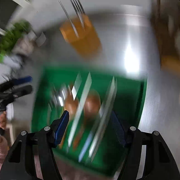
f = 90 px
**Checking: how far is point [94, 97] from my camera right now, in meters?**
0.198 m.

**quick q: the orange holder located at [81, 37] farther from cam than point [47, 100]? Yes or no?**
No.

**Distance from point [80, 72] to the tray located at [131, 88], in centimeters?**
13.6 cm.

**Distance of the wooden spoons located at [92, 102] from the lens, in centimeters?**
19.6 cm.

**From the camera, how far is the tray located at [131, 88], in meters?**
0.182 m.

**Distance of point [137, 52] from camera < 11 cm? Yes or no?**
No.

